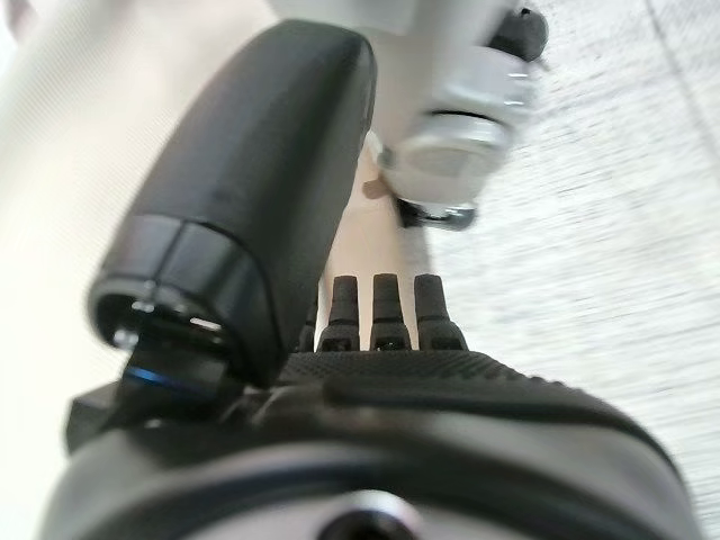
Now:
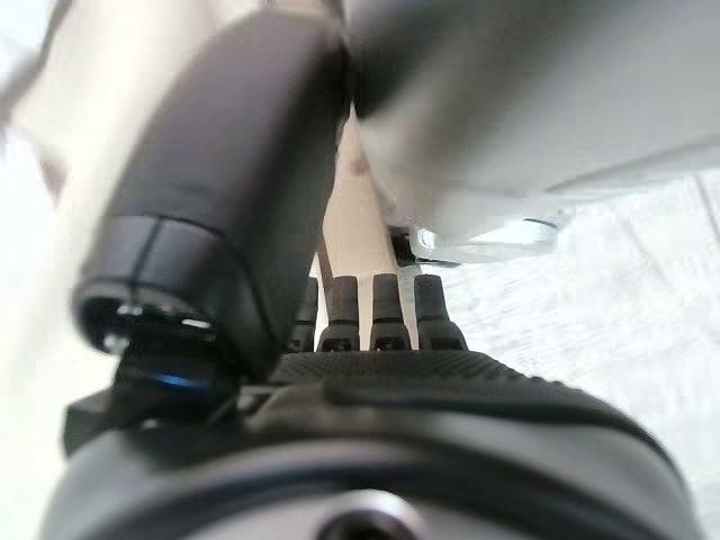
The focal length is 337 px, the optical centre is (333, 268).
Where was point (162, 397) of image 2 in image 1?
on the gripper
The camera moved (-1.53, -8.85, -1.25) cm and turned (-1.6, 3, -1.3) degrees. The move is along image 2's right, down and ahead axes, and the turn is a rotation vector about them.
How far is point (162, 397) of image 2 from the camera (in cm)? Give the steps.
In image 1: it moves with the camera, so can't triangulate
Depth by eye ≈ 5.2 cm
